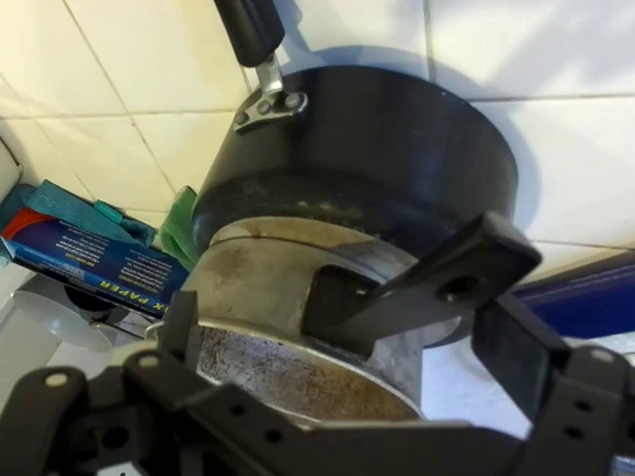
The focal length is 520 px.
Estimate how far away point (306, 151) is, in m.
0.244
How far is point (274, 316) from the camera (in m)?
0.225
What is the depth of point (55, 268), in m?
0.532
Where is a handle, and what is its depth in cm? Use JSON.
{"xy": [247, 8], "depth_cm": 25.0}
